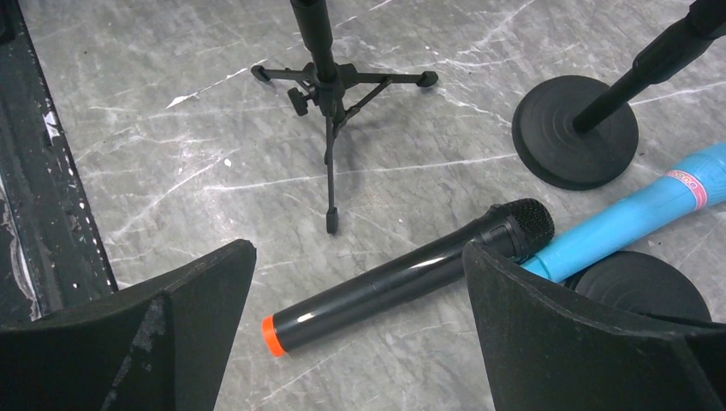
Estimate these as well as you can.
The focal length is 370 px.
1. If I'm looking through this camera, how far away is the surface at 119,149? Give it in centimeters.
I'd say 36.0 cm.
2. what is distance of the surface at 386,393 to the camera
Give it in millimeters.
Looks like 300 mm.
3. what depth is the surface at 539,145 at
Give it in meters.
Approximately 0.330 m.
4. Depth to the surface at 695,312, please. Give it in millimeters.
Close to 289 mm.
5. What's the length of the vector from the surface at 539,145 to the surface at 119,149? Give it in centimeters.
Just about 39.8 cm.
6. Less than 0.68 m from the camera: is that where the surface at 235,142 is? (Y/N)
Y
